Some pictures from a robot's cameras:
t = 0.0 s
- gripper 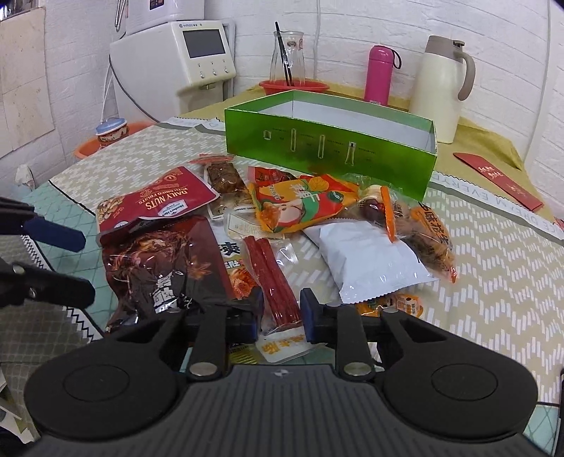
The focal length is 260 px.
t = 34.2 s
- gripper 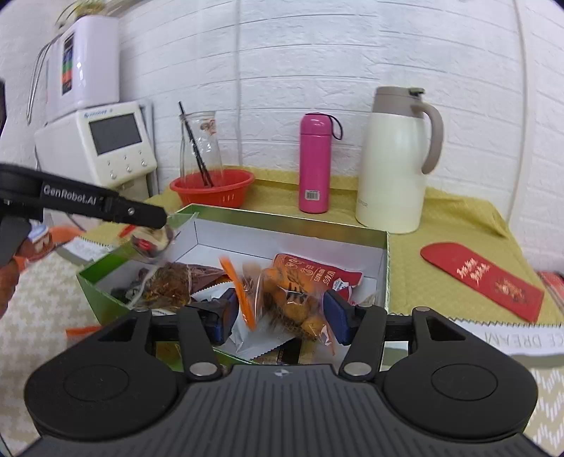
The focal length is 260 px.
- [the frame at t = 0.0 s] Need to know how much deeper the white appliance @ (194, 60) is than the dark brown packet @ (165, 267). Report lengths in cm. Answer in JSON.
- {"value_cm": 43.6}
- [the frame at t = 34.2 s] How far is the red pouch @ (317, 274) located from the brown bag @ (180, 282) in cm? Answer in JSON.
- {"value_cm": 14.0}
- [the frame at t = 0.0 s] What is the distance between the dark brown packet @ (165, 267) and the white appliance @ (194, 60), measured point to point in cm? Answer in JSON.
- {"value_cm": 69.6}
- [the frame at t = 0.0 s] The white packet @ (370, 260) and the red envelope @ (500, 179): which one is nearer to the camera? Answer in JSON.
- {"value": "white packet"}
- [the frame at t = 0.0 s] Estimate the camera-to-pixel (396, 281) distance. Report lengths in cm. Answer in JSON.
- {"value_cm": 15.4}
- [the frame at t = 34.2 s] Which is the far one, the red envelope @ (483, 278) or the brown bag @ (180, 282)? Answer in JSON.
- {"value": "red envelope"}
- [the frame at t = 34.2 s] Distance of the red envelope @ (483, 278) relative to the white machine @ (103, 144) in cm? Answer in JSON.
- {"value_cm": 83.0}
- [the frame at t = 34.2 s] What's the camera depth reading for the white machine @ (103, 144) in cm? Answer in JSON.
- {"value_cm": 52.4}
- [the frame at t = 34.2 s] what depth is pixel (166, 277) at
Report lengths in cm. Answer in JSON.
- {"value_cm": 22.1}
